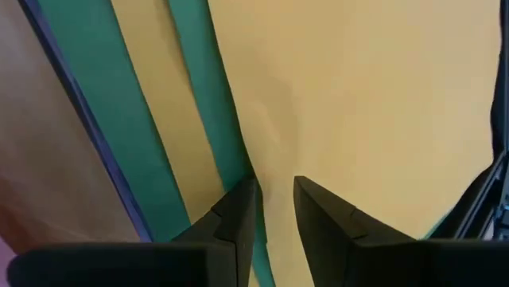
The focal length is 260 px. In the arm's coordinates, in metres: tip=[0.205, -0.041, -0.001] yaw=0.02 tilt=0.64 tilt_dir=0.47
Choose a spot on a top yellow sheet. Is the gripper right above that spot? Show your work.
Top yellow sheet: at (270, 151)
Going straight down, the gripper lands at: (265, 183)
Error right in the image ≈ 0.003 m
Error up in the image ≈ 0.015 m
Image right, in the arm's axes = (cos(yaw), sin(yaw)) = (cos(0.02), sin(0.02)) = (1.000, 0.020)
Image up, in the arm's axes = (-sin(yaw), cos(yaw)) = (-0.020, 1.000)
Move = error right * image right + error up * image up = 0.003 * (1.000, 0.020) + 0.015 * (-0.020, 1.000) = (0.003, 0.015) m
New position = tip + move = (0.205, -0.041) + (0.003, 0.015) = (0.208, -0.026) m
Length of the move = sqrt(0.003^2 + 0.015^2) = 0.015 m
Lined up (within 0.02 m)? 0.015 < 0.02, so yes
